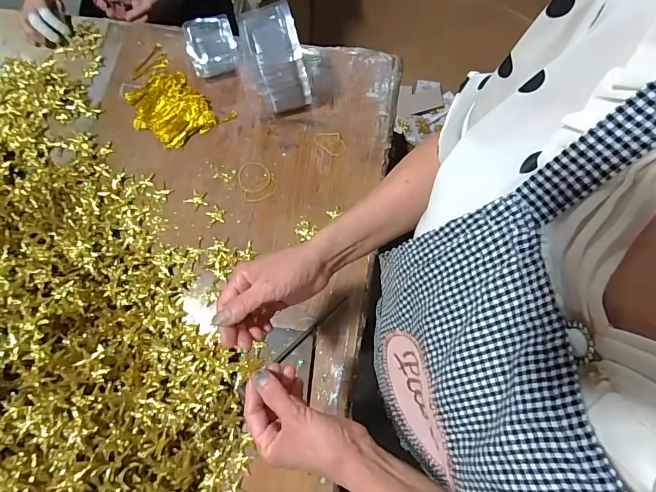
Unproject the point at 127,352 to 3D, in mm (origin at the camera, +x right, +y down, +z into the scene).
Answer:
(-279, 147, 541)

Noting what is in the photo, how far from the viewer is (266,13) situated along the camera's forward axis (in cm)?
60.5

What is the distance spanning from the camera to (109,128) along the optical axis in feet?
2.27

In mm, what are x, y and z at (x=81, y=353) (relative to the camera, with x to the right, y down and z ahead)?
(-318, 139, 501)

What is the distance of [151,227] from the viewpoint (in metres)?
0.63

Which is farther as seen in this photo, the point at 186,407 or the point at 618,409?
the point at 186,407

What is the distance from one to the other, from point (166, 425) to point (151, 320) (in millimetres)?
152

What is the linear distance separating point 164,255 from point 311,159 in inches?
11.20

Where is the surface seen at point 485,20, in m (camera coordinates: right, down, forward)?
(0.485, -0.698, 1.249)

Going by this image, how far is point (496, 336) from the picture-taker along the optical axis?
21.9 centimetres

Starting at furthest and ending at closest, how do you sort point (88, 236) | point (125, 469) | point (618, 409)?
1. point (88, 236)
2. point (125, 469)
3. point (618, 409)

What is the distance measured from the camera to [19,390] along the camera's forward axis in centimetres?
44.5

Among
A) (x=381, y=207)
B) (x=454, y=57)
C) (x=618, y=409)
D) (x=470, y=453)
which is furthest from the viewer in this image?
(x=454, y=57)

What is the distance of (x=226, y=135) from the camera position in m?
0.68

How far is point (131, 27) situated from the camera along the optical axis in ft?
2.51

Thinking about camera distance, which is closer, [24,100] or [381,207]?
[381,207]

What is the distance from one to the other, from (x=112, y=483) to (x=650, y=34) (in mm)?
603

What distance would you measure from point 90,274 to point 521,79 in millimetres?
580

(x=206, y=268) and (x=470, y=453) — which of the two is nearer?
(x=470, y=453)

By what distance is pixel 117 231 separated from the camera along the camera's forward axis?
0.62 metres

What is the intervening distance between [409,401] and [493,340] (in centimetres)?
11.4

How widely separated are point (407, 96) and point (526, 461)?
145.3cm

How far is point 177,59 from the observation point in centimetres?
73.1
